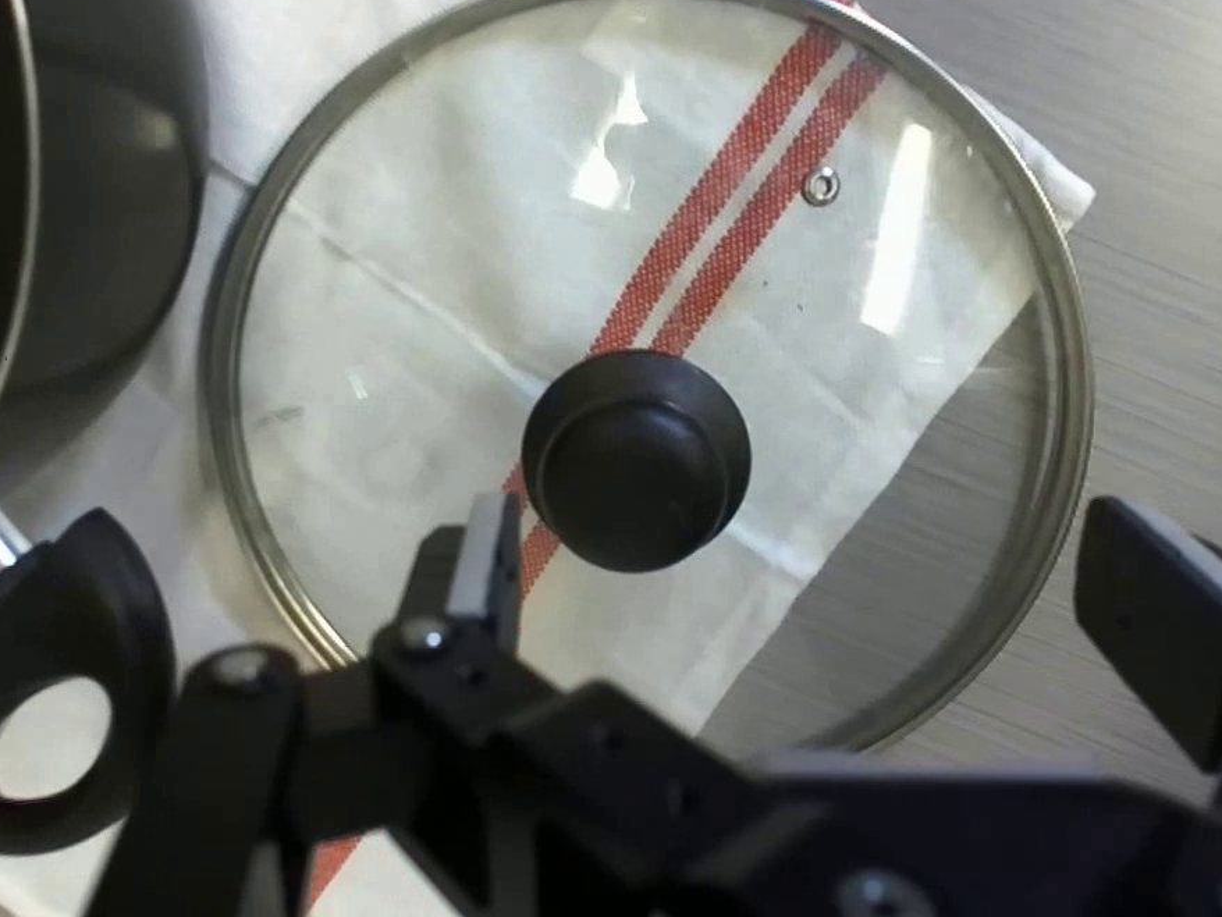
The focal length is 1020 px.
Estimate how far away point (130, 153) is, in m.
0.236
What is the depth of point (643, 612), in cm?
31.8
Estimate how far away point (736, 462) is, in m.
0.253
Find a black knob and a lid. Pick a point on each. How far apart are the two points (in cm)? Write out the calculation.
Black knob: at (635, 441), depth ≈ 23.8 cm
Lid: at (647, 281), depth ≈ 28.9 cm
Gap across the image ≈ 4.5 cm
Depth gap = 28.9 − 23.8 = 5.1 cm
Distance = √(gap across the image² + depth gap²) = √(4.5² + 5.1²) = 6.8 cm
